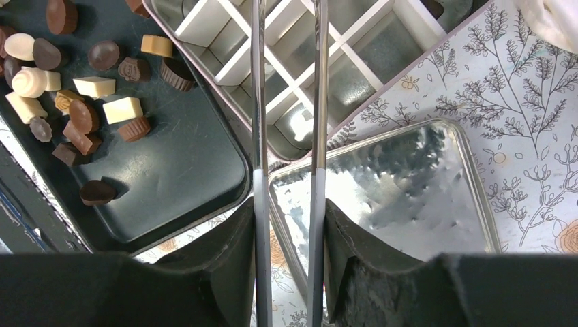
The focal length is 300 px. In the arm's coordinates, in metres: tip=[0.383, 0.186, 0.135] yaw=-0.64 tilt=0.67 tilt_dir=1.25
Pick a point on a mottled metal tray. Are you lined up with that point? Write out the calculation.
Mottled metal tray: at (404, 183)
Spot straight below the gripper: (326, 154)
Error right in the image ≈ 0.069 m
Error up in the image ≈ -0.024 m
Image right, in the arm's axes = (cos(yaw), sin(yaw)) = (cos(-0.64), sin(-0.64)) = (0.802, -0.597)
Image up, in the arm's axes = (-sin(yaw), cos(yaw)) = (0.597, 0.802)
Move = error right * image right + error up * image up = 0.069 * (0.802, -0.597) + (-0.024) * (0.597, 0.802) = (0.041, -0.060) m
Target = tip + move = (0.383, 0.186) + (0.041, -0.060) = (0.424, 0.126) m
Distance to move = sqrt(0.041^2 + (-0.060)^2) = 0.073 m
Lined up (within 0.02 m)? 0.073 >= 0.02, so no
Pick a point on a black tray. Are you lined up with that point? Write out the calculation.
Black tray: at (177, 173)
Spot straight below the gripper: (326, 154)
Error right in the image ≈ -0.161 m
Error up in the image ≈ -0.028 m
Image right, in the arm's axes = (cos(yaw), sin(yaw)) = (cos(-0.64), sin(-0.64)) = (0.802, -0.597)
Image up, in the arm's axes = (-sin(yaw), cos(yaw)) = (0.597, 0.802)
Move = error right * image right + error up * image up = -0.161 * (0.802, -0.597) + (-0.028) * (0.597, 0.802) = (-0.146, 0.074) m
Target = tip + move = (0.383, 0.186) + (-0.146, 0.074) = (0.237, 0.260) m
Distance to move = sqrt((-0.146)^2 + 0.074^2) = 0.164 m
Lined up (within 0.02 m)? 0.164 >= 0.02, so no
